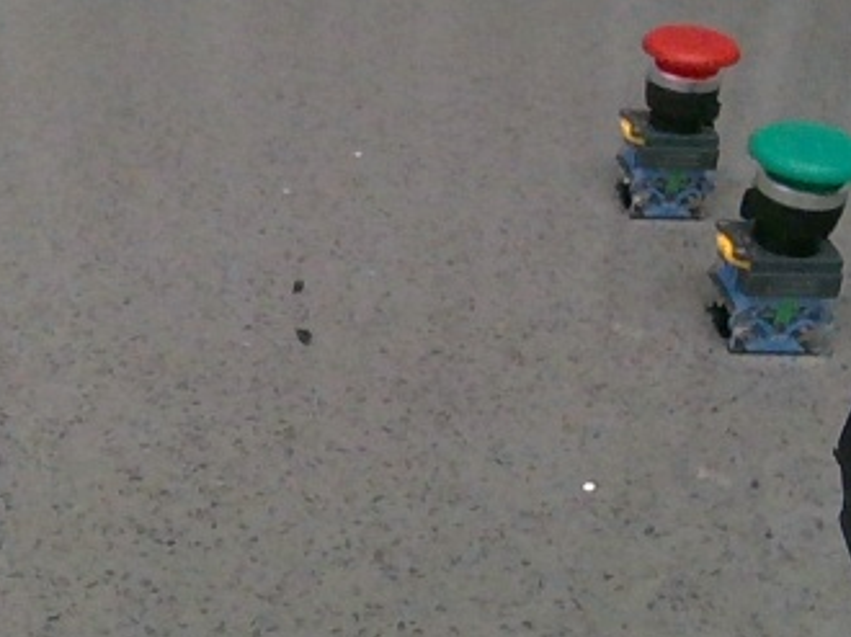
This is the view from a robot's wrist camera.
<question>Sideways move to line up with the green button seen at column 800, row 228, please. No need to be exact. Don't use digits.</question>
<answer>right: one hundred fifty-two millimetres</answer>
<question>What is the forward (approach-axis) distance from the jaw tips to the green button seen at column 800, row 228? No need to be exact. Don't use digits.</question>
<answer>two hundred seven millimetres</answer>
